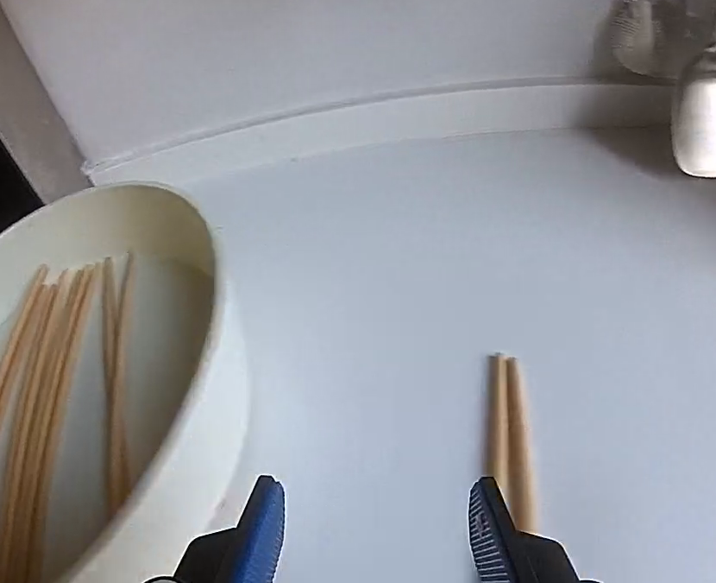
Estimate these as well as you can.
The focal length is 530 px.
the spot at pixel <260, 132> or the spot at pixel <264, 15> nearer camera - the spot at pixel <264, 15>
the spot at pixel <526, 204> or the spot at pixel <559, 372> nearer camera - the spot at pixel <559, 372>
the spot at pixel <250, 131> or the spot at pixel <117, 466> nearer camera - the spot at pixel <117, 466>
